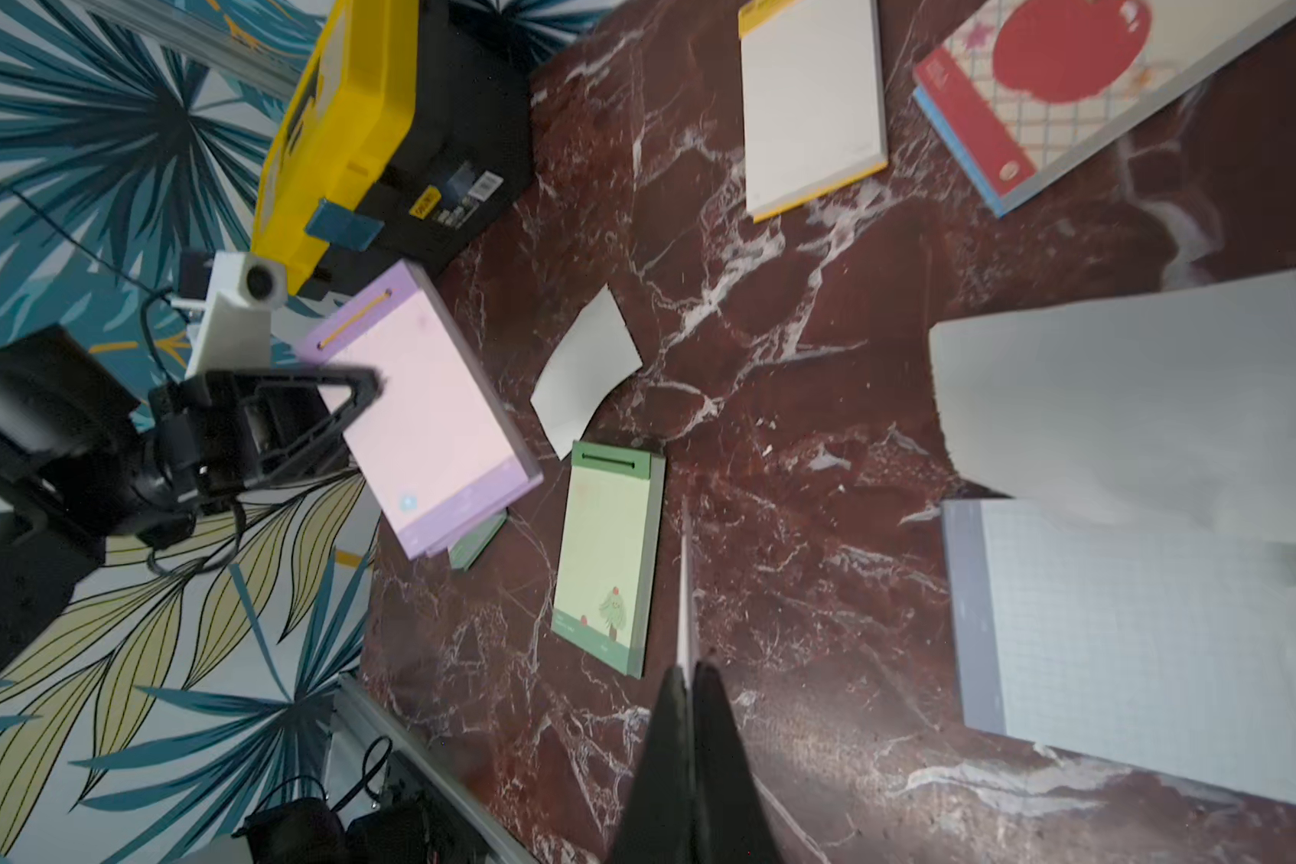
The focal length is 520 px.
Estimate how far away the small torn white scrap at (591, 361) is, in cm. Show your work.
True size: about 12.0 cm
Opposite edges: (541, 423), (624, 322)
Size in pixels = sqrt((624 - 541)^2 + (423 - 322)^2) = 131 px
Distance from the camera = focal length * true size / size in pixels = 520 * 12.0 / 131 = 47.6 cm
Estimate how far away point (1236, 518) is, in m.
0.18
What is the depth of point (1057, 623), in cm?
20.9
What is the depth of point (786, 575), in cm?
30.5
